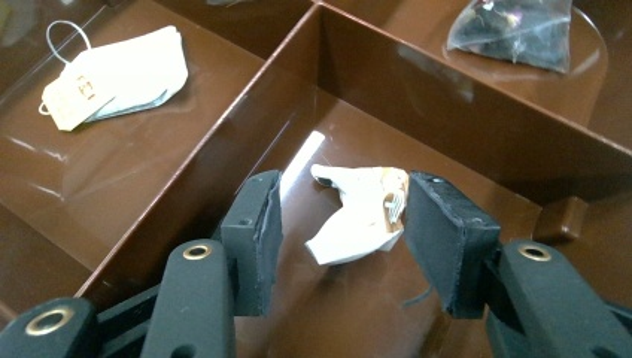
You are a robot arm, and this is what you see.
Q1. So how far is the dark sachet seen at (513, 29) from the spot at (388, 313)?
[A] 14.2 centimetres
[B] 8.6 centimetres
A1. A

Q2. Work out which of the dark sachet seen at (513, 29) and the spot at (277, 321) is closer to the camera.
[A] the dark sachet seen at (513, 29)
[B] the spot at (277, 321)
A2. B

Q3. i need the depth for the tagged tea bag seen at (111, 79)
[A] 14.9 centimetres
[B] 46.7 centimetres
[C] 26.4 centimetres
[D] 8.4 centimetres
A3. A

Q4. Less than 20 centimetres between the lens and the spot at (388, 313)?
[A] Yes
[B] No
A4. A

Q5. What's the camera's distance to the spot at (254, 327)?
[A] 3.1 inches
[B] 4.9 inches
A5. B

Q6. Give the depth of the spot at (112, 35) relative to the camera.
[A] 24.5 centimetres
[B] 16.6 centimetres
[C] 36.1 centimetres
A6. B

